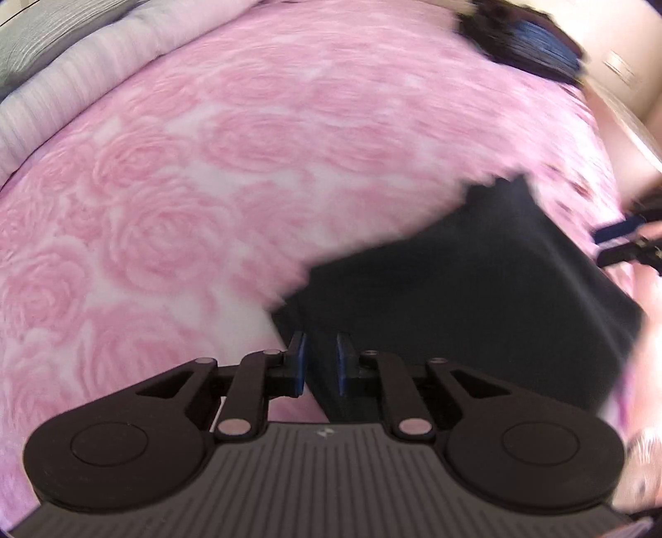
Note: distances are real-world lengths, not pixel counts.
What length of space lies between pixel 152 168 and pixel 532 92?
68.0cm

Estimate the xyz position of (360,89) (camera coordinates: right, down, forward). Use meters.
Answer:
(0.039, -0.227, 0.340)

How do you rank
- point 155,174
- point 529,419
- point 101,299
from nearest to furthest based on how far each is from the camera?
point 529,419 → point 101,299 → point 155,174

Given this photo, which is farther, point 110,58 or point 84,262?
point 110,58

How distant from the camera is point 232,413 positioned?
67 mm

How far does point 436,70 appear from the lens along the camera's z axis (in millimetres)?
414

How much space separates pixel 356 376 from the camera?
0.325 feet

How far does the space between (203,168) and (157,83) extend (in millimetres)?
219

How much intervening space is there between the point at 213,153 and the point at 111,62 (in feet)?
1.055

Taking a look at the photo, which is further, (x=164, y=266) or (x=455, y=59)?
(x=455, y=59)

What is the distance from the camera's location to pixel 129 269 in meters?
0.214

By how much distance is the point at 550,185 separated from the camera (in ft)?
1.015

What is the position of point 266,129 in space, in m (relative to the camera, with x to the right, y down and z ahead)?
(-0.066, -0.147, 0.294)

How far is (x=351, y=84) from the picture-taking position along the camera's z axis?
0.343m

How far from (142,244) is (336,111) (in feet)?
0.798

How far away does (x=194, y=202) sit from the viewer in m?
0.248

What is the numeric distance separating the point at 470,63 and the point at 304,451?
25.93 inches

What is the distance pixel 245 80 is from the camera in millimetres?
338

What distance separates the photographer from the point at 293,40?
0.404 m

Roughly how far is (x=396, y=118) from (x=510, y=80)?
38.6 cm

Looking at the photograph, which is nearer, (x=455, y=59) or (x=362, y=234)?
(x=362, y=234)

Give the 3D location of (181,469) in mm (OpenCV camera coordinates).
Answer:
(-28, 38, 45)

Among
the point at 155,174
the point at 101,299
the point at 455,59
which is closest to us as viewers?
the point at 101,299
